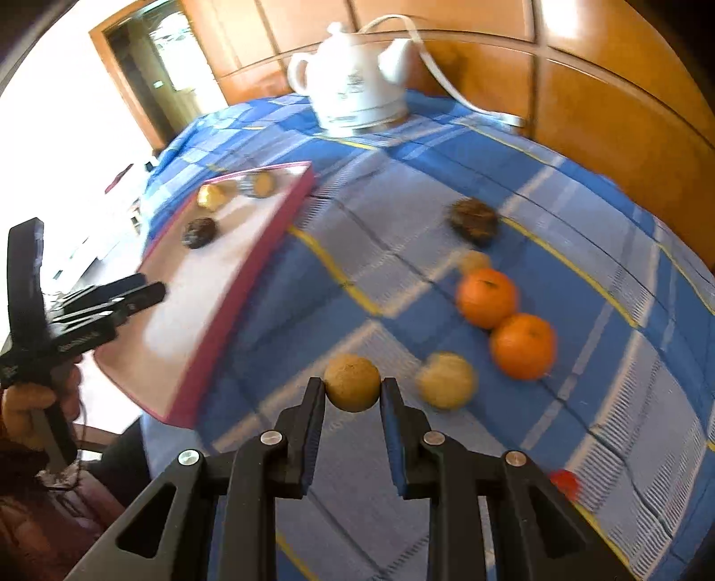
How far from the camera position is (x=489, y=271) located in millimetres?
162

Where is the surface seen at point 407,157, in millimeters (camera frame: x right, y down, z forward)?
(66, -185, 287)

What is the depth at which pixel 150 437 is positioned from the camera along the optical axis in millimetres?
180

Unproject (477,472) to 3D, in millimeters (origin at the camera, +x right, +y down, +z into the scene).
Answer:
(36, 46, 64)

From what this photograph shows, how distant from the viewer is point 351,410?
4.46 inches

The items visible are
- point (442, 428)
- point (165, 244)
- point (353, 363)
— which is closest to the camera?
point (353, 363)

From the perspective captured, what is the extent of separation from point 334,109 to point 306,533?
1.587ft

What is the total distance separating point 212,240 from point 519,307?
0.32 metres

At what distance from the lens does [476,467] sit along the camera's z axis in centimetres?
6.5

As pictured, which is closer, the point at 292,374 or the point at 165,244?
the point at 292,374

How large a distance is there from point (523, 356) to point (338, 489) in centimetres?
13.2

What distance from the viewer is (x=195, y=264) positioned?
0.896 ft

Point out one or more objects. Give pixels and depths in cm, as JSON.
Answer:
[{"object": "small pale fruit", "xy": [474, 260], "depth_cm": 18.3}, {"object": "small tan round fruit", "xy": [352, 388], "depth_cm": 11.1}, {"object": "dark fruit", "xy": [474, 221], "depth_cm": 19.8}]

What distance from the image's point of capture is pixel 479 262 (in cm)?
18.2

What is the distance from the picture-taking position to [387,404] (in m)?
0.10

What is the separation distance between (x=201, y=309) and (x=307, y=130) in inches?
15.03

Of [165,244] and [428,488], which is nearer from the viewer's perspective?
[428,488]

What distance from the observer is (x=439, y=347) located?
0.17m
